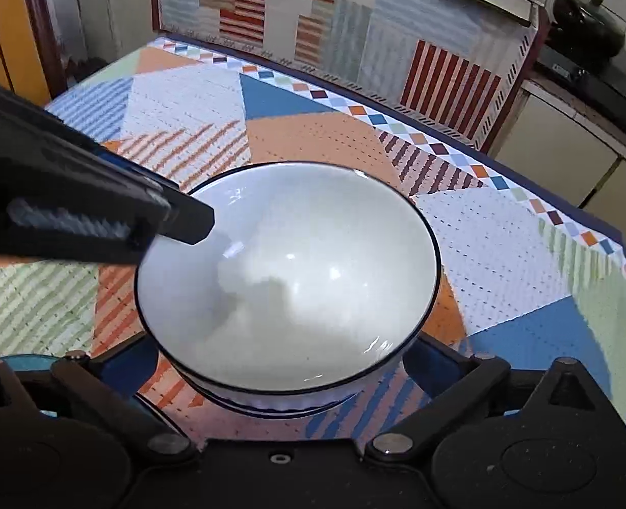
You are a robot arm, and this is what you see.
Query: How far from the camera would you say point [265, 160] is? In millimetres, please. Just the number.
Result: 314
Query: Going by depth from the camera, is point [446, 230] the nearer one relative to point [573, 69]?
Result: yes
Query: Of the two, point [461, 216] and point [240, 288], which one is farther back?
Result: point [461, 216]
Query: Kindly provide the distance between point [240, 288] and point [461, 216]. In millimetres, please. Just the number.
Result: 225
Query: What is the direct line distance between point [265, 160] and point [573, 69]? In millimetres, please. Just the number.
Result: 962
